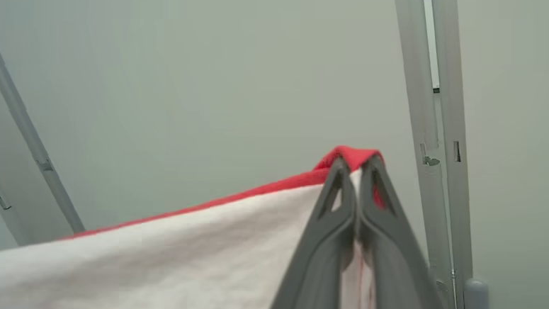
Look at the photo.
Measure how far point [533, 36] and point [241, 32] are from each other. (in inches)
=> 16.9 in.
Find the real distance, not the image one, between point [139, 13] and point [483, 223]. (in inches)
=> 27.4 in.
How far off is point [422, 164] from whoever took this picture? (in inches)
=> 20.4 in.
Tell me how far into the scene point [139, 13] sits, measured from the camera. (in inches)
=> 26.5 in.
